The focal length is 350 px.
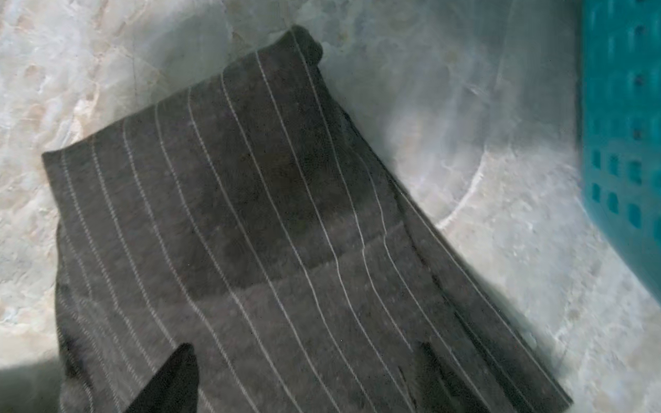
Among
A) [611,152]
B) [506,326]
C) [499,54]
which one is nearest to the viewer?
[611,152]

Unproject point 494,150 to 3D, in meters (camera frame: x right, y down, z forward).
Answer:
(0.064, -0.022, 0.145)

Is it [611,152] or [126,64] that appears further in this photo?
[126,64]

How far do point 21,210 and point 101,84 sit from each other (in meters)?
0.075

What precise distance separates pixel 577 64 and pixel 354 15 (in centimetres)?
8.6

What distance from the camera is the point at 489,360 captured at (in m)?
0.162

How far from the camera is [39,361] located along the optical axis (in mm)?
182

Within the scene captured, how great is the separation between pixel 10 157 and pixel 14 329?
0.277 ft

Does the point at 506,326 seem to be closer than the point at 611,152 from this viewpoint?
No

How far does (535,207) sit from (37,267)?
0.232 metres

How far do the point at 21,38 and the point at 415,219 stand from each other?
0.196 metres

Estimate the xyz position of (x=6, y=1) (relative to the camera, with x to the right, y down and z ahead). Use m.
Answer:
(-0.152, -0.090, 0.143)

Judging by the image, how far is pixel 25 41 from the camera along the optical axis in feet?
0.481

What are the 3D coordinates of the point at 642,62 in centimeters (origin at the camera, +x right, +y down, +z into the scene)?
(7.7, -3.4, 9.1)

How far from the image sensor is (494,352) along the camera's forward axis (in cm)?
16.1

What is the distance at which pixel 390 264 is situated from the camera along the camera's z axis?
0.153 m

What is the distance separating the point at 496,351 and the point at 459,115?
9.3 centimetres

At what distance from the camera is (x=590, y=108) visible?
0.128 metres

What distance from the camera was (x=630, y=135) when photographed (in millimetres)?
100

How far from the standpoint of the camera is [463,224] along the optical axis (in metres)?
0.153

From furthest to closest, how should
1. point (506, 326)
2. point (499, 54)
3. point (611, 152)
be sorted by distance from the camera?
point (506, 326) → point (499, 54) → point (611, 152)

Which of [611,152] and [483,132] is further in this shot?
[483,132]

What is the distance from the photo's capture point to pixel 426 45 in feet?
0.453
